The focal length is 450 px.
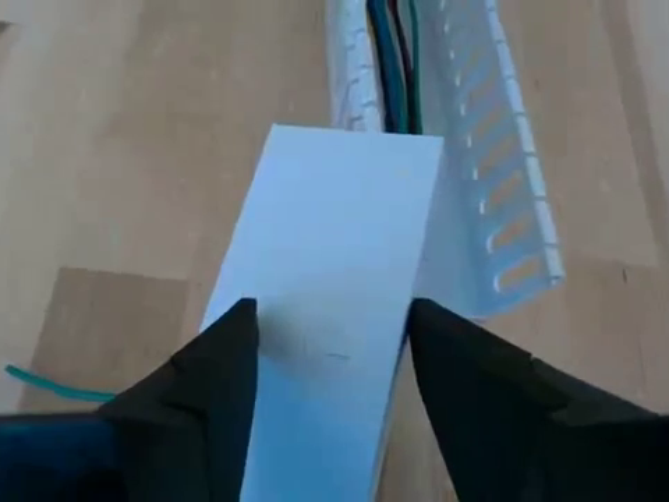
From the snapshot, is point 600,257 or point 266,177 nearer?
point 266,177

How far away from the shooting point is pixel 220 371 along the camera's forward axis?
2.71 inches

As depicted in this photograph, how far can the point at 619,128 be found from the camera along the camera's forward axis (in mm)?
206

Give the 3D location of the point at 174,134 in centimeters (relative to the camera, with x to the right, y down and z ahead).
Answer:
(-6.1, -4.5, 16.8)

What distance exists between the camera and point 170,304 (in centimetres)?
14.3

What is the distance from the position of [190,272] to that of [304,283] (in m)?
0.06

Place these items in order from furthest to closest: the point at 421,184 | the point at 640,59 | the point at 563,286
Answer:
the point at 640,59 → the point at 563,286 → the point at 421,184

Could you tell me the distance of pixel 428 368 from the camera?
9.5cm

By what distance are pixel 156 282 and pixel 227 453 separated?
0.09 metres

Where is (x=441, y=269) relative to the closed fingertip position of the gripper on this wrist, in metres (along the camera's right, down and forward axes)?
(0.035, -0.012, 0.050)

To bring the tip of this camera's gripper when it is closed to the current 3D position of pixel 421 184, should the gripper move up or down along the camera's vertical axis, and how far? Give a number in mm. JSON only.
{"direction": "up", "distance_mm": 35}

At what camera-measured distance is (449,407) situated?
87mm

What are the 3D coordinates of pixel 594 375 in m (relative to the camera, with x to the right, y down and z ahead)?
(0.088, 0.042, 0.160)

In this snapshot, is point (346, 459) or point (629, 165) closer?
point (346, 459)

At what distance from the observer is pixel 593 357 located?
0.16 metres

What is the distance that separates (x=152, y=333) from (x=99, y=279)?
0.03 meters

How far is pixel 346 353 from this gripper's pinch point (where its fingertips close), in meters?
0.01

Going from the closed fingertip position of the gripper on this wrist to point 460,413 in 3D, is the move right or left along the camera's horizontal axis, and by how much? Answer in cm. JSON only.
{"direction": "right", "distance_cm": 2.1}

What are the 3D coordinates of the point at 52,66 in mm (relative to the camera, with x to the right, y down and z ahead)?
(-113, -74, 171)

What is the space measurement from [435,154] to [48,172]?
0.13 metres

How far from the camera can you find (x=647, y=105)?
21.4 cm

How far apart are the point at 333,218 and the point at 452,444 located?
0.181 ft

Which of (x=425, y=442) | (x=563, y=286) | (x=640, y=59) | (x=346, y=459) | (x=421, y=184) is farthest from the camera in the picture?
(x=640, y=59)

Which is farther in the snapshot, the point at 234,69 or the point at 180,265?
the point at 234,69

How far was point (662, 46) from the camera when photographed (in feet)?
0.76

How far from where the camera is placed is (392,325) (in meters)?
0.10

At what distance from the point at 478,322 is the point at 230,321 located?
0.10 m
